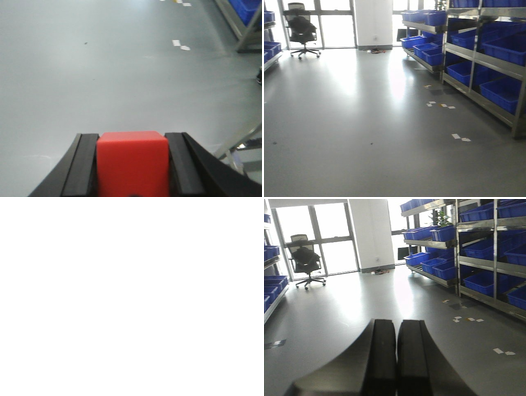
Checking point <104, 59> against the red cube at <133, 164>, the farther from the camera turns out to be point <104, 59>.
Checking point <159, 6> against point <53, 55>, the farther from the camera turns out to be point <159, 6>.
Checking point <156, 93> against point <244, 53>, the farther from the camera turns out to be point <244, 53>.
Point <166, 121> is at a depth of 1.21 metres.
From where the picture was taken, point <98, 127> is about 1.17 metres away.
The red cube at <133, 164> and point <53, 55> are 1.51 metres apart.
